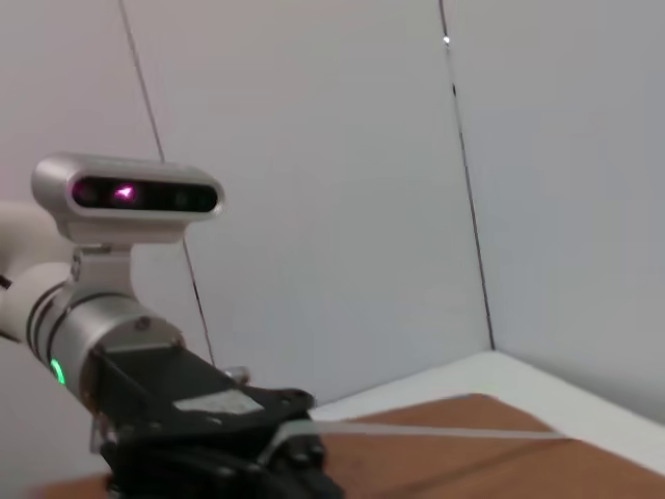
Relative to the camera, the point at x=419, y=227 is deeper than the point at x=578, y=281 by 12.9cm.
Between the point at x=65, y=128 and the point at x=406, y=293, the one lying at greater depth is the point at x=406, y=293.
Between the point at x=374, y=154 and the point at x=592, y=27, the one closer to the camera is the point at x=592, y=27.
The estimated depth of the point at x=56, y=437 from the camera is 74.8cm.
A straight line from the point at x=56, y=437 to the point at x=592, y=27 would be 75.7cm long.
